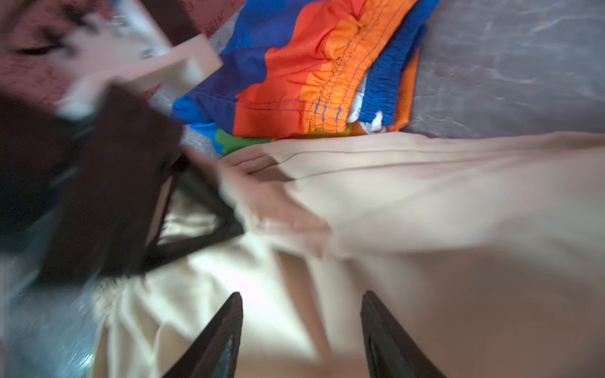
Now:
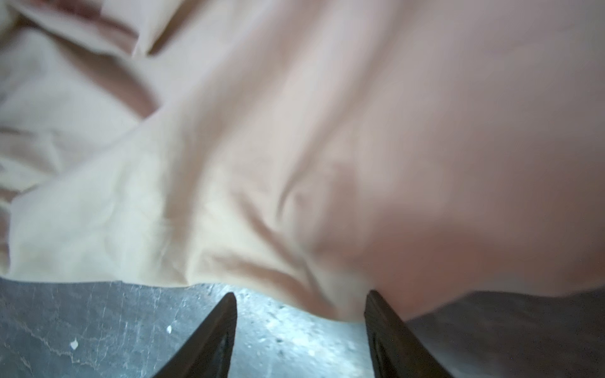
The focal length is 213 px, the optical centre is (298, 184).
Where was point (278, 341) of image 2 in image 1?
out of view
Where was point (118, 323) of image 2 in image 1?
out of view
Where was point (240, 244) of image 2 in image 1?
out of view
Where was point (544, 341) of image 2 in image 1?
out of view
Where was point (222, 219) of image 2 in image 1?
out of view
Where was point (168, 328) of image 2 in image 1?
out of view
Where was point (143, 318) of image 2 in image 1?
out of view
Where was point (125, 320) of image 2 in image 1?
out of view
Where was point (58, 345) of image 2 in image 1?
out of view
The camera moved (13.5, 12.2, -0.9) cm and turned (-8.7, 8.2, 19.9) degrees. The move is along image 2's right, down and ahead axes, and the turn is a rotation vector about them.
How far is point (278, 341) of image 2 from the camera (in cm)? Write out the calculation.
In image 1: out of view, so can't triangulate
Depth ≈ 13.8 cm
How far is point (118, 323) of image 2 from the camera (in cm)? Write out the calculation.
In image 1: out of view, so can't triangulate
Depth ≈ 17.3 cm
